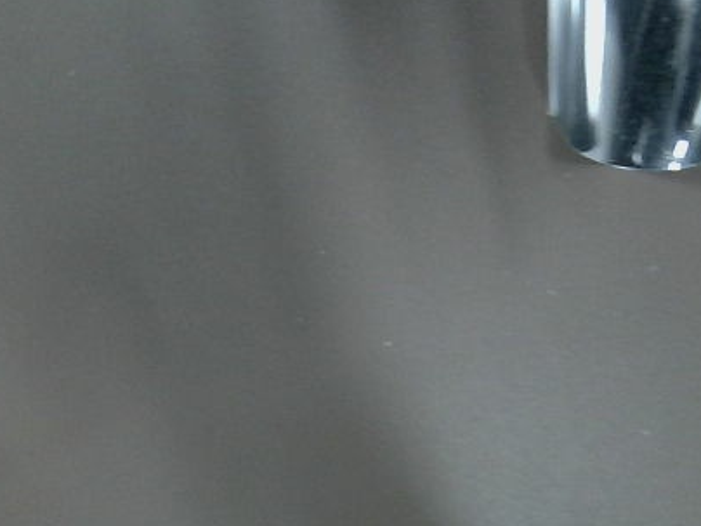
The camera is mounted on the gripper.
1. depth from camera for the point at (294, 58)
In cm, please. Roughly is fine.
31 centimetres.
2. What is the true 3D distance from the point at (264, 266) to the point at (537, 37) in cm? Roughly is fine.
13 centimetres.
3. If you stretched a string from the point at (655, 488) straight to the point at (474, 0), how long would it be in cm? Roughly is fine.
20 centimetres.
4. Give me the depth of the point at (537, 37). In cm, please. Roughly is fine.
30 centimetres.
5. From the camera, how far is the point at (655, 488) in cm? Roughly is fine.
31 centimetres.
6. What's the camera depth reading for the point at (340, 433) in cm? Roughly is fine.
32 centimetres.
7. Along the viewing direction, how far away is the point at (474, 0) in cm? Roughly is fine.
30 centimetres.
